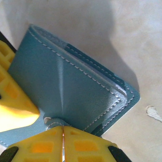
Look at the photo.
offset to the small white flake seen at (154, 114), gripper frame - Right 53 millimeters, then up 22 millimeters, then back 8 millimeters
